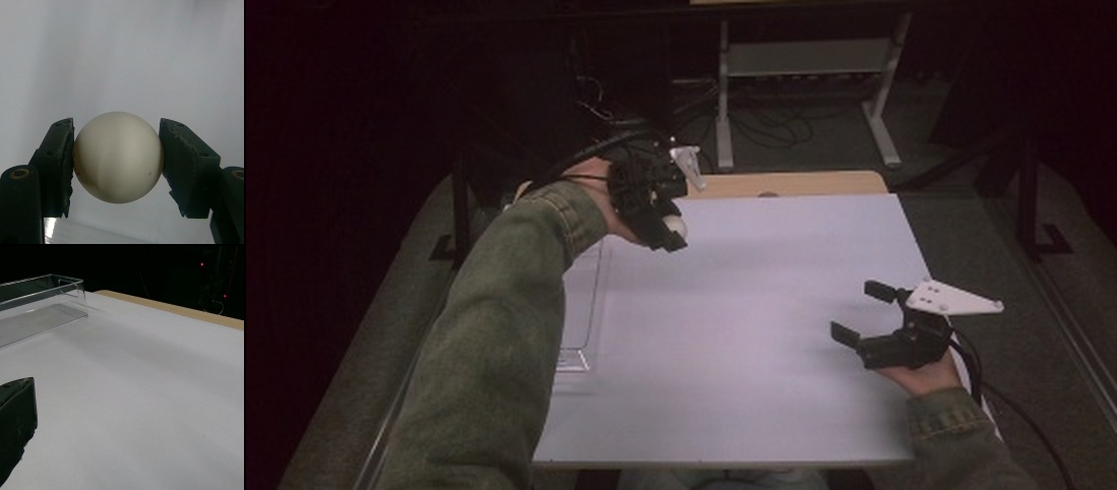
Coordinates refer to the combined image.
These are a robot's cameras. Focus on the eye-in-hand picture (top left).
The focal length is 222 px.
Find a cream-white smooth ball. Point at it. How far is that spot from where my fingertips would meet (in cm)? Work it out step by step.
Where the fingertips would meet: at (116, 136), depth ≈ 11.4 cm
Cream-white smooth ball: at (118, 157), depth ≈ 7.5 cm
Forward = object depth − fingertip depth = 7.5 − 11.4 = -3.9 cm
Right of the fingertips ≈ -0.3 cm
Down from the fingertips ≈ 0.4 cm
Straight-line distance = √(forward² + right² + down²) = √((-3.9)² + (-0.3)² + 0.4²) = 3.9 cm
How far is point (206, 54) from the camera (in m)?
0.31
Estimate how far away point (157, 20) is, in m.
0.33
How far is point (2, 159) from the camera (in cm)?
37.6
